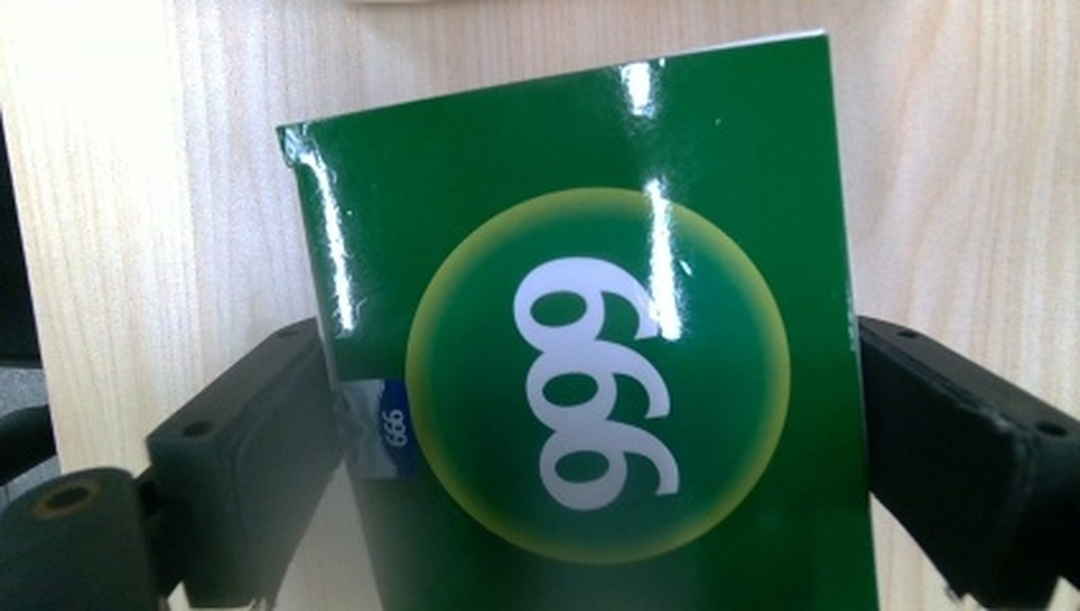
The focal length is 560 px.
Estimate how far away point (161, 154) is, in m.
0.158
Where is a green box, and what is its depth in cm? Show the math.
Position in the image: (579, 243)
Edge pixels: (334, 370), (851, 320)
Size in pixels = sqrt((851 - 334)^2 + (370 - 320)^2) = 519 px
Actual size: about 7.5 cm
Distance = focal length * actual size / size in pixels = 560 * 7.5 / 519 = 8.1 cm
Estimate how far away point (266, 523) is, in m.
0.068
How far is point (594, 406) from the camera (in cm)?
8.0
